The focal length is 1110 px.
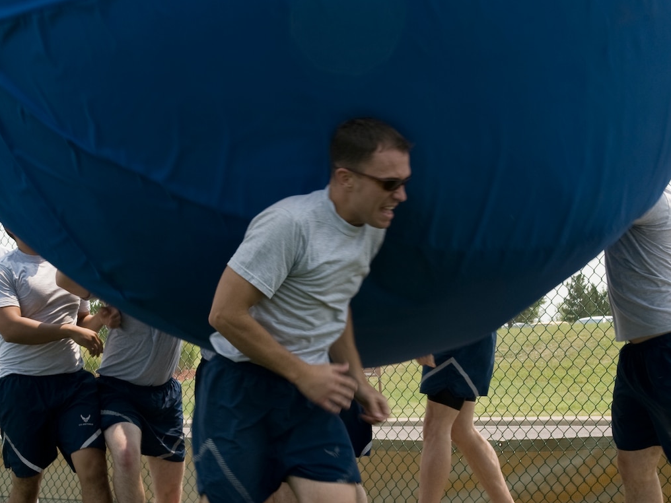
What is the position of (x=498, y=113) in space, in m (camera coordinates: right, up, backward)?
(0.35, 0.30, -2.45)

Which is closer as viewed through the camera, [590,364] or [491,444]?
[491,444]

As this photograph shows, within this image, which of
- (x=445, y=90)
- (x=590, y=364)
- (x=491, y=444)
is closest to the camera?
(x=445, y=90)

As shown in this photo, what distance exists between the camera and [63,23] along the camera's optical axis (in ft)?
7.88

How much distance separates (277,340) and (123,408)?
1.96 m

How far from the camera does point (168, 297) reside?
2907mm

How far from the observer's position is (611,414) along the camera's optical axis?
443 cm

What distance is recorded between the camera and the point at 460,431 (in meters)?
5.40

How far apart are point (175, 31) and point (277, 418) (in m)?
1.27

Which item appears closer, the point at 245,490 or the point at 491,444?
the point at 245,490

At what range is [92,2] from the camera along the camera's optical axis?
236 cm

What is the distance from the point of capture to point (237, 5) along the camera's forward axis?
7.55ft

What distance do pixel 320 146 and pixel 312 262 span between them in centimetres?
39

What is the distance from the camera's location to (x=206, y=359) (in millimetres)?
3600

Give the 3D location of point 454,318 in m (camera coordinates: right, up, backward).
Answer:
(0.31, -0.18, -2.94)

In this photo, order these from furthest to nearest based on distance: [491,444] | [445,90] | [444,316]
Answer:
[491,444] > [444,316] > [445,90]

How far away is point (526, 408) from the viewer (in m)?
10.4

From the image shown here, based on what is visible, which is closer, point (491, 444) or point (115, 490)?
point (115, 490)

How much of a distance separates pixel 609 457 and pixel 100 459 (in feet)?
9.03

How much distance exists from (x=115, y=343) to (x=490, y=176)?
2.67 metres

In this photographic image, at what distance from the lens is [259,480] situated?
10.5ft

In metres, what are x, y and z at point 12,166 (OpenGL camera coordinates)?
(-0.80, 0.21, -2.73)

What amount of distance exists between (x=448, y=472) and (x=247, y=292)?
278 centimetres
